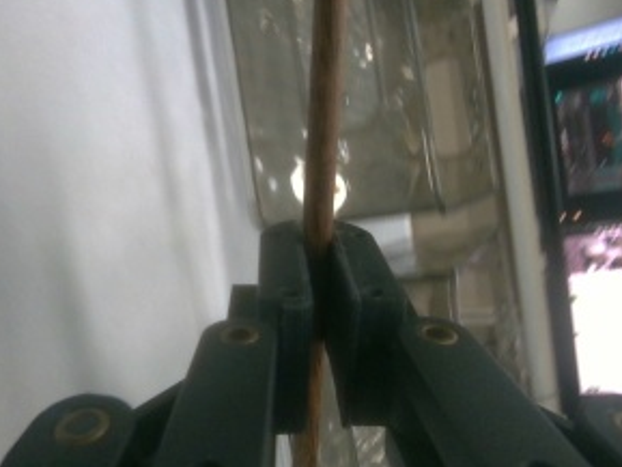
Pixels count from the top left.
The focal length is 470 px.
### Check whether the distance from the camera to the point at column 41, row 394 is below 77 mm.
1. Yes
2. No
2

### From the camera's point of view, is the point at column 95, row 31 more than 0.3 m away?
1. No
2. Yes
1

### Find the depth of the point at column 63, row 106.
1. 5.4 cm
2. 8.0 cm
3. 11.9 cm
3

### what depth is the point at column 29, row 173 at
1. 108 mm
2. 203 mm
1

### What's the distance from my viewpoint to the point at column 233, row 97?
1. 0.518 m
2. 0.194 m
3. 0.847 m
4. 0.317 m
2

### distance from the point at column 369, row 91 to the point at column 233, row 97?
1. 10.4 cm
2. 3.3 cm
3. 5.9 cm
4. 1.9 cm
3

